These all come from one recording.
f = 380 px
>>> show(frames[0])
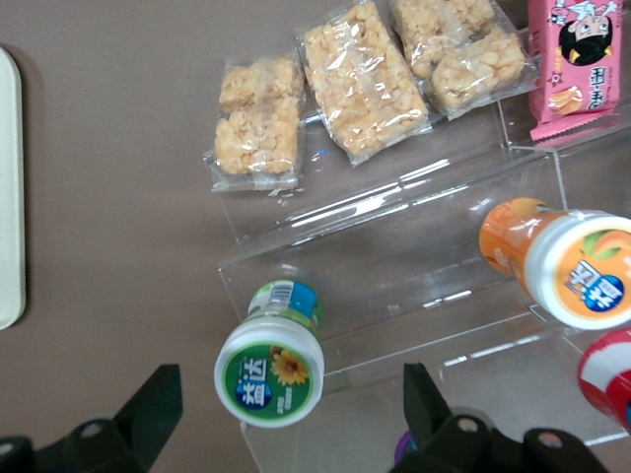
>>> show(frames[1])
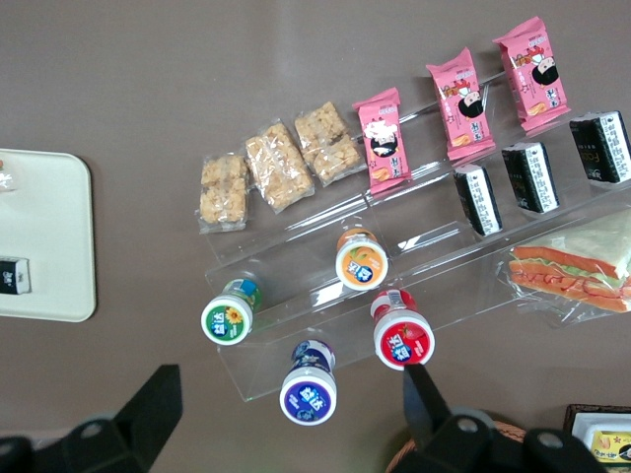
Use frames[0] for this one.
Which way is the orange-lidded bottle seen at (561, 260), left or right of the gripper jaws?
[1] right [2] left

1

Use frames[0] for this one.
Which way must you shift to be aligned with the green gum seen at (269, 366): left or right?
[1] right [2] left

2

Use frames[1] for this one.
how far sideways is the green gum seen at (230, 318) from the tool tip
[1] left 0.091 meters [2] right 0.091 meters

1

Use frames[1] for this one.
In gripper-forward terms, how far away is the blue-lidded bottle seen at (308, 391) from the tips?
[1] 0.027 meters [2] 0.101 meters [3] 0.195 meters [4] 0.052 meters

3

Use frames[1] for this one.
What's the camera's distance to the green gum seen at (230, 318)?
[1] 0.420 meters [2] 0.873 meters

1

